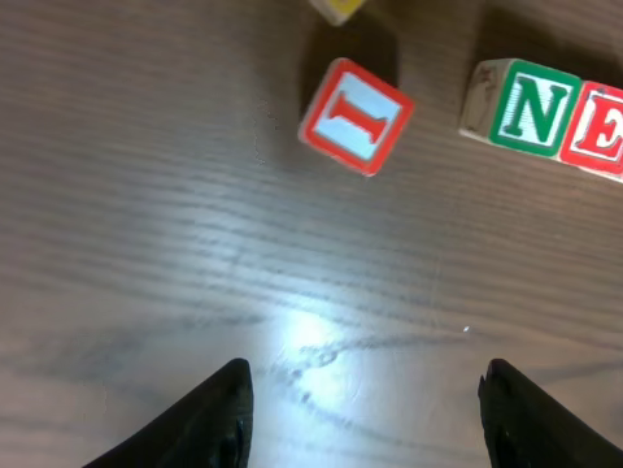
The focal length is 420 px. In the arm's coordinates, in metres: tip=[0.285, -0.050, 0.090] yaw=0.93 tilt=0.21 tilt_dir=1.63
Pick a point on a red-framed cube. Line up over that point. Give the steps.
Red-framed cube: at (358, 112)
Going straight down, the gripper lands at: (325, 239)
Error right in the picture ≈ 0.009 m
Error up in the picture ≈ 0.057 m
Picture right, in the arm's axes = (cos(yaw), sin(yaw)) = (cos(0.93), sin(0.93)) = (0.598, 0.802)
Picture up, in the arm's axes = (-sin(yaw), cos(yaw)) = (-0.802, 0.598)
Move = error right × picture right + error up × picture up = 0.009 × (0.598, 0.802) + 0.057 × (-0.802, 0.598) = (-0.040, 0.041) m
New position = tip + move = (0.285, -0.050) + (-0.040, 0.041) = (0.245, -0.009) m
Distance to move = √((-0.040)² + 0.041²) = 0.057 m
Lined up to begin with (within 0.02 m)? 0.057 ≥ 0.02, so no
